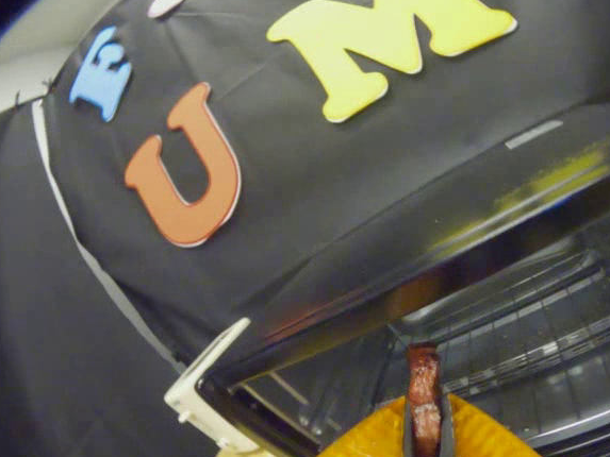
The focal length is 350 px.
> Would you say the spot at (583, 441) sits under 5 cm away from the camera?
No.
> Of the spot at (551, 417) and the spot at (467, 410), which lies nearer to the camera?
spot at (467, 410)
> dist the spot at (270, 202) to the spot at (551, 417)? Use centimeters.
52.9
